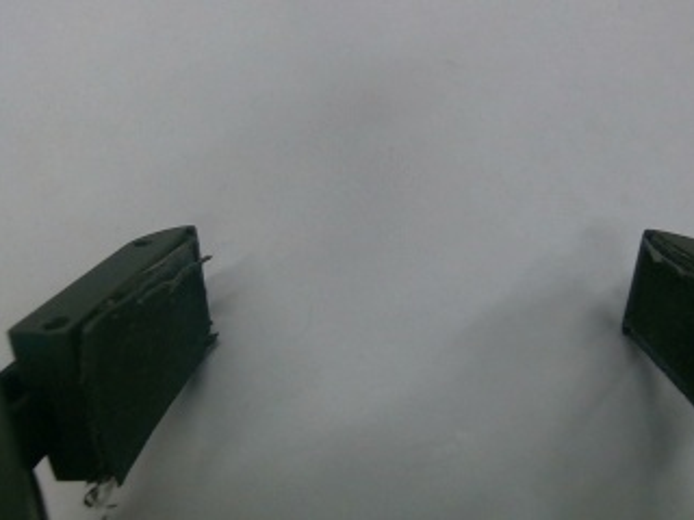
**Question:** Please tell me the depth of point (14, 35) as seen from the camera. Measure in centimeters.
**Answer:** 13.9 centimeters

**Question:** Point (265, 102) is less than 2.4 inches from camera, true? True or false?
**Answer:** false

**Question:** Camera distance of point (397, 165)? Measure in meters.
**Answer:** 0.118 meters

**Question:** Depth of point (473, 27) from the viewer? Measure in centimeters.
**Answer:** 13.5 centimeters

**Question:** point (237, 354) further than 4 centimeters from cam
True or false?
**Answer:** true

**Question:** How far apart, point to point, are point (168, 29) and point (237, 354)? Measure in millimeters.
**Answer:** 99 millimeters

